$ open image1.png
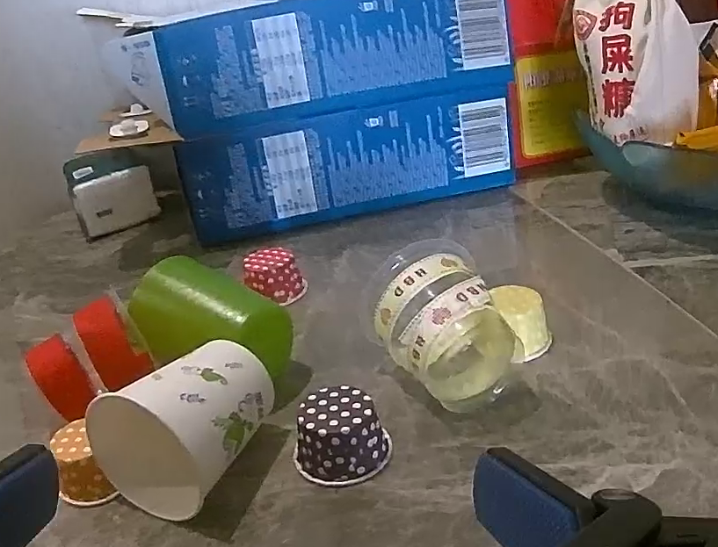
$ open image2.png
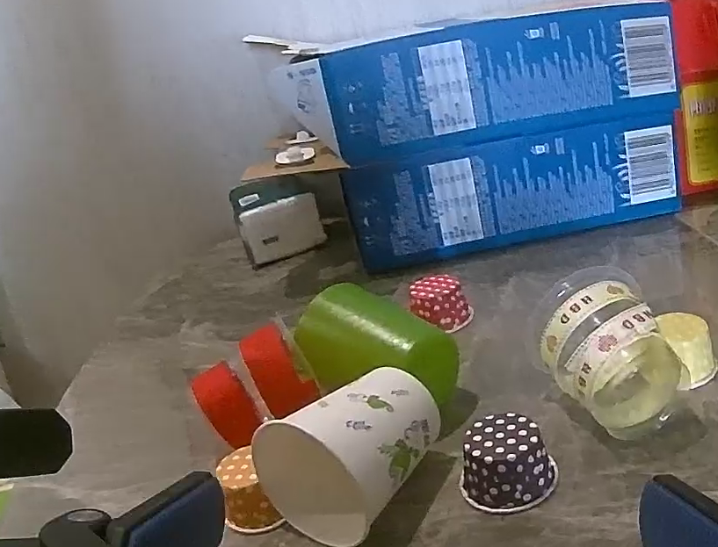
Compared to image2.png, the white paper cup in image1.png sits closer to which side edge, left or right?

Left

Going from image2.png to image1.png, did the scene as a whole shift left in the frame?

Yes

